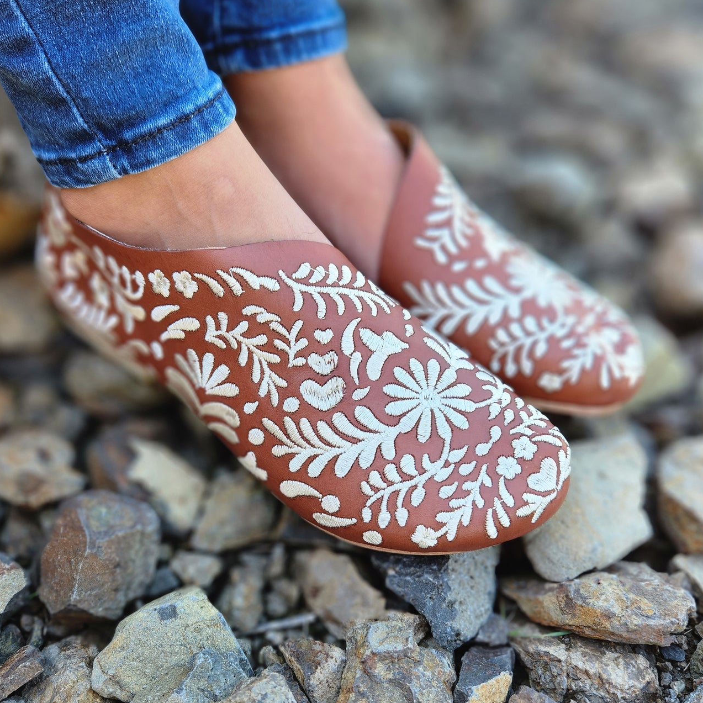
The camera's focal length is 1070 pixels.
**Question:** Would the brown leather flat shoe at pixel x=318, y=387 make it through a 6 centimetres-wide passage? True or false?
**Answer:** false

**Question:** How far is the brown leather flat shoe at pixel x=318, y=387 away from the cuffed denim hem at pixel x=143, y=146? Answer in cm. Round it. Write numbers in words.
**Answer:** thirteen centimetres

